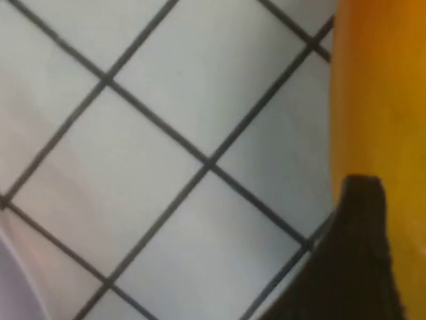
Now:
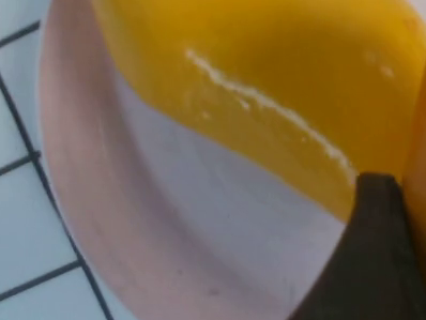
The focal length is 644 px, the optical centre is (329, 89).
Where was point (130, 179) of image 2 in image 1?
out of view
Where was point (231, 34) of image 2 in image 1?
out of view
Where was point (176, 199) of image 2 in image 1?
out of view
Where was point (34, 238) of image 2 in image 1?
out of view
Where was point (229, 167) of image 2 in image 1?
out of view
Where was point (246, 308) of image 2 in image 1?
out of view
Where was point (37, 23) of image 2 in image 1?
out of view
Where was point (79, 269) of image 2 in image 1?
out of view
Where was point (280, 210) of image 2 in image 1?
out of view
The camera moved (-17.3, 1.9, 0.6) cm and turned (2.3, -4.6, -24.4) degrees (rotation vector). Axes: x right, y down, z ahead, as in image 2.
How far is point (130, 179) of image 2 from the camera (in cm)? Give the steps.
In image 1: out of view, so can't triangulate
Depth by eye ≈ 22.0 cm
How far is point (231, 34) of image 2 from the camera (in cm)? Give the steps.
In image 1: out of view, so can't triangulate
Depth by eye ≈ 15.4 cm
